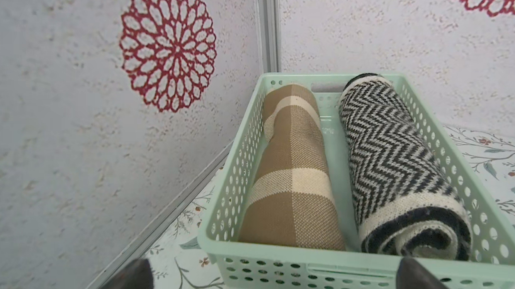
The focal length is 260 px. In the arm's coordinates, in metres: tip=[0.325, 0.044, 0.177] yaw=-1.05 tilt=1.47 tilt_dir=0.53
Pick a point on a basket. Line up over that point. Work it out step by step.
Basket: pixel (232, 176)
Spot straight below the gripper: below the image
Error right in the image ≈ -0.061 m
Error up in the image ≈ 0.161 m
Image right, in the arm's axes = (cos(yaw), sin(yaw)) = (cos(-1.05), sin(-1.05)) = (0.498, -0.867)
Image up, in the arm's axes = (-sin(yaw), cos(yaw)) = (0.867, 0.498)
Move = error right × image right + error up × image up = -0.061 × (0.498, -0.867) + 0.161 × (0.867, 0.498) = (0.109, 0.133) m
Target = tip + move = (0.325, 0.044) + (0.109, 0.133) = (0.434, 0.177) m
Length of the move = √(0.109² + 0.133²) = 0.172 m
Lined up to begin with (within 0.02 m)? 0.172 ≥ 0.02, so no
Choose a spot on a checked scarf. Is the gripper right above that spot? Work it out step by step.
Checked scarf: pixel (291, 176)
Spot straight below the gripper: below the image
Error right in the image ≈ 0.003 m
Error up in the image ≈ 0.154 m
Image right, in the arm's axes = (cos(yaw), sin(yaw)) = (cos(-1.05), sin(-1.05)) = (0.498, -0.867)
Image up, in the arm's axes = (-sin(yaw), cos(yaw)) = (0.867, 0.498)
Move = error right × image right + error up × image up = 0.003 × (0.498, -0.867) + 0.154 × (0.867, 0.498) = (0.135, 0.074) m
Target = tip + move = (0.325, 0.044) + (0.135, 0.074) = (0.460, 0.118) m
Length of the move = √(0.135² + 0.074²) = 0.154 m
Lined up (within 0.02 m)? 0.154 ≥ 0.02, so no
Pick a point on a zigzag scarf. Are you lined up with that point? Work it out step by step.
Zigzag scarf: pixel (388, 156)
Spot straight below the gripper: below the image
Error right in the image ≈ 0.107 m
Error up in the image ≈ 0.160 m
Image right, in the arm's axes = (cos(yaw), sin(yaw)) = (cos(-1.05), sin(-1.05)) = (0.498, -0.867)
Image up, in the arm's axes = (-sin(yaw), cos(yaw)) = (0.867, 0.498)
Move = error right × image right + error up × image up = 0.107 × (0.498, -0.867) + 0.160 × (0.867, 0.498) = (0.192, -0.013) m
Target = tip + move = (0.325, 0.044) + (0.192, -0.013) = (0.517, 0.031) m
Length of the move = √(0.192² + (-0.013)²) = 0.192 m
Lined up (within 0.02 m)? 0.192 ≥ 0.02, so no
